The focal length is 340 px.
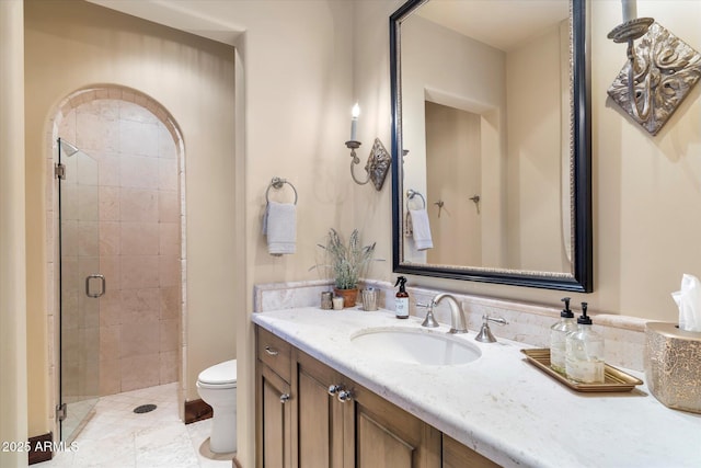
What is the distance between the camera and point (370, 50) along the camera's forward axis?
1802 millimetres

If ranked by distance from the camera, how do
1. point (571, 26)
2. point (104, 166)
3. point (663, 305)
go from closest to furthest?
point (663, 305) → point (571, 26) → point (104, 166)

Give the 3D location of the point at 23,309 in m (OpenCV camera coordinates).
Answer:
(-1.04, 0.24, 1.07)

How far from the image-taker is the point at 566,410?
0.66 m

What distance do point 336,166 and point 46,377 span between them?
6.61ft

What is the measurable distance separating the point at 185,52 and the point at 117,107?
0.97 m

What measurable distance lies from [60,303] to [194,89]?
1.61 meters

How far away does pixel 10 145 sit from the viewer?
0.99 metres

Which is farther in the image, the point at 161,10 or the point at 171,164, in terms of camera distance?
the point at 171,164

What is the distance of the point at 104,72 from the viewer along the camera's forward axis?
207cm

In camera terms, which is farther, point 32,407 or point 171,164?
point 171,164

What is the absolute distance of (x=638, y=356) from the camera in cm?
84

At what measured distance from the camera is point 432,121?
1.46m

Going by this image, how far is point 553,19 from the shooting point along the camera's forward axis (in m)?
1.03

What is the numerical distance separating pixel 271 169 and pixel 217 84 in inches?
49.6

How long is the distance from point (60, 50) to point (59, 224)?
102 cm

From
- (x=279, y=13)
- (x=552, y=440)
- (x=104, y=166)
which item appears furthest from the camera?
(x=104, y=166)

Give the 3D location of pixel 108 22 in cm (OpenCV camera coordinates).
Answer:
(-152, -133, 211)

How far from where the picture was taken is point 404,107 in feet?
5.20

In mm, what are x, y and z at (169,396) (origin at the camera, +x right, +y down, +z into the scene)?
(-1484, 1327, 2744)

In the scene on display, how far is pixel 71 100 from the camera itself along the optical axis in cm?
204

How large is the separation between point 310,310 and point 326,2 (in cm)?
166

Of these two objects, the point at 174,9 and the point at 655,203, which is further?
the point at 174,9
